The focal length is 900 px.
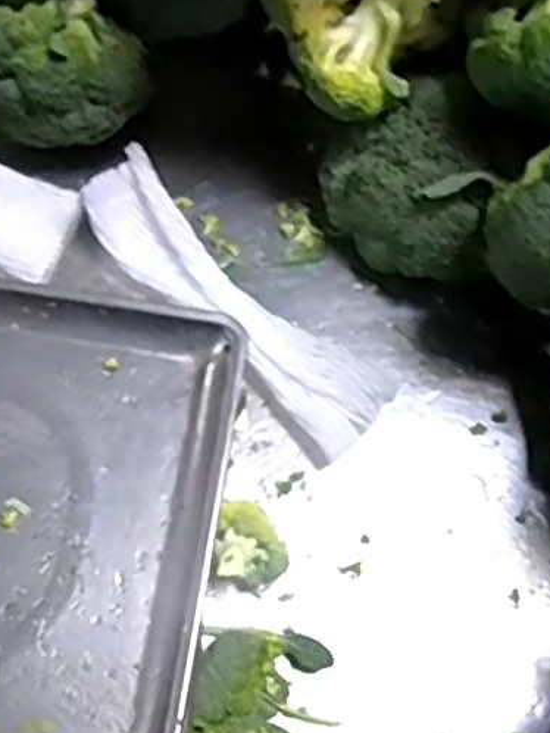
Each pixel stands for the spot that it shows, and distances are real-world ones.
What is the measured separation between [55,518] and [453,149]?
0.30m

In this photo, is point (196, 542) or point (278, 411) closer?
point (196, 542)

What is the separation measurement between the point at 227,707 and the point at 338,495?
0.493 feet

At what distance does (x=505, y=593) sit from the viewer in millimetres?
529

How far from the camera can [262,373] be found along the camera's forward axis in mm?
548

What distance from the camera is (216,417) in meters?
0.43

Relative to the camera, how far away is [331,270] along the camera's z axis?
1.988ft

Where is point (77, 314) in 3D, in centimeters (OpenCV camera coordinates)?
(-9.9, -2.6, 45.4)

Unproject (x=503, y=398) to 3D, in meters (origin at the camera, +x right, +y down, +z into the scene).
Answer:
(0.141, 0.021, 0.576)

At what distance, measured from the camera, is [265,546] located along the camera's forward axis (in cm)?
50.0

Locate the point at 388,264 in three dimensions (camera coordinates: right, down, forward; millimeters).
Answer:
(69, -61, 579)

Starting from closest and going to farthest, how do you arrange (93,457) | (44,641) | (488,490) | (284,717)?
(44,641) → (93,457) → (284,717) → (488,490)

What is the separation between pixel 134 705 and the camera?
38.2 cm

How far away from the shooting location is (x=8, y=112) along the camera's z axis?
572 mm

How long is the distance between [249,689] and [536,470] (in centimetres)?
22.4

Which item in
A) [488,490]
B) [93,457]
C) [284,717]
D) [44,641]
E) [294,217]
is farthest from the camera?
[294,217]

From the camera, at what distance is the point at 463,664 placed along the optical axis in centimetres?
51.3

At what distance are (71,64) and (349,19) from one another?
0.16 metres

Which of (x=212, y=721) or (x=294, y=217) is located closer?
(x=212, y=721)

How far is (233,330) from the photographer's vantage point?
0.45m

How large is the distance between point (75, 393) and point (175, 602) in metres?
0.12

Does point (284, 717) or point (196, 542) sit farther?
point (284, 717)

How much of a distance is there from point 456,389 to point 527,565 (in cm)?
11.6
